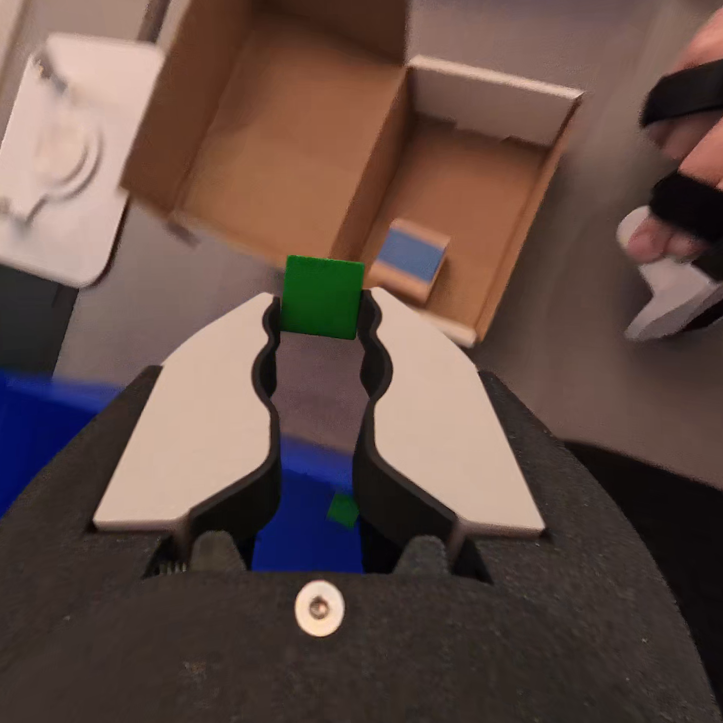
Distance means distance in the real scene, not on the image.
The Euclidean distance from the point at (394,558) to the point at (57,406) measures twenty-eight centimetres.
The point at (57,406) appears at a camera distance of thirty-one centimetres.
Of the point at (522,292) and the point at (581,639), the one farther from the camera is the point at (522,292).
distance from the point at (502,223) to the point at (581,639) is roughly twenty-eight centimetres
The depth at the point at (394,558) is twenty-eight centimetres.
